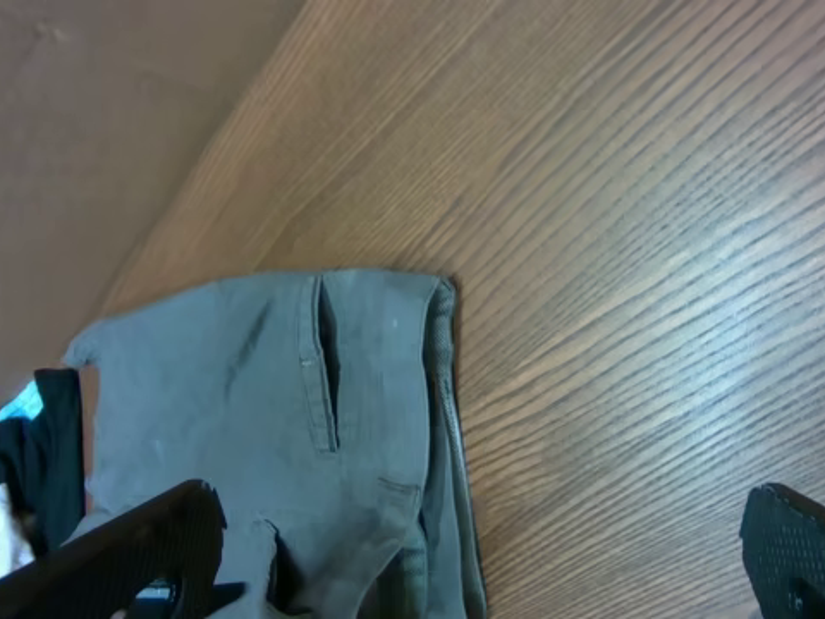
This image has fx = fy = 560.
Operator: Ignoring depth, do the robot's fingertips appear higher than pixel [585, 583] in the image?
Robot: Yes.
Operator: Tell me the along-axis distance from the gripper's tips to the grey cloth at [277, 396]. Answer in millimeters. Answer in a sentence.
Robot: The fingertips would draw level with the grey cloth at [277, 396] after a forward move of 315 millimeters.
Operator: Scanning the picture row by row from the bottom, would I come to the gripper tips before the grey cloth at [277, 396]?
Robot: Yes.
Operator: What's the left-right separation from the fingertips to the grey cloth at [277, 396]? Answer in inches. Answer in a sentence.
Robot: Lining my fingers up with the grey cloth at [277, 396] takes a sideways move of 6.7 inches left.
